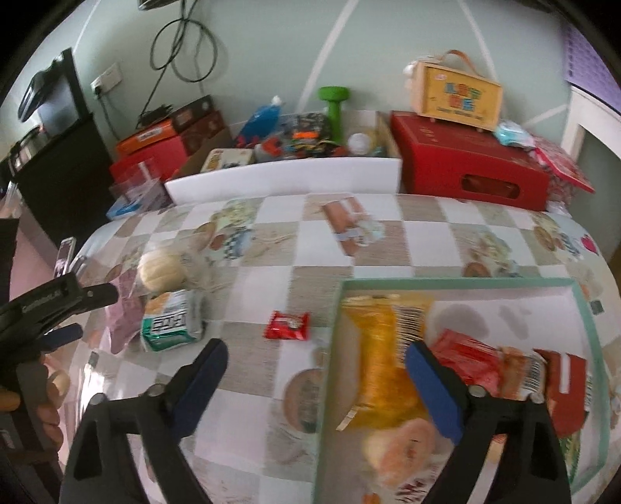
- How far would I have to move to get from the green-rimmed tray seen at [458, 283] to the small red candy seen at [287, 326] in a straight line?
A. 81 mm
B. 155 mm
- B. 155 mm
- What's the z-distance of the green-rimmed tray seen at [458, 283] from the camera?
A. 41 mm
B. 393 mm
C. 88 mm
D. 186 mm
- D. 186 mm
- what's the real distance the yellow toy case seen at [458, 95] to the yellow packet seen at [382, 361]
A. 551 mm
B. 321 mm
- A. 551 mm
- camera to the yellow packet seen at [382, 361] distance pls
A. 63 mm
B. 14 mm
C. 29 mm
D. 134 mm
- D. 134 mm
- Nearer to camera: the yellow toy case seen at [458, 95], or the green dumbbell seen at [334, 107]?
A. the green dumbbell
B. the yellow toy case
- B. the yellow toy case
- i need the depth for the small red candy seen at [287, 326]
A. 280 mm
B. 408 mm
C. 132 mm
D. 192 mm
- D. 192 mm
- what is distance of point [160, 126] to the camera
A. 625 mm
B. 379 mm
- B. 379 mm
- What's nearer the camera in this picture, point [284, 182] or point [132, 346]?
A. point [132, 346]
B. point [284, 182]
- A. point [132, 346]
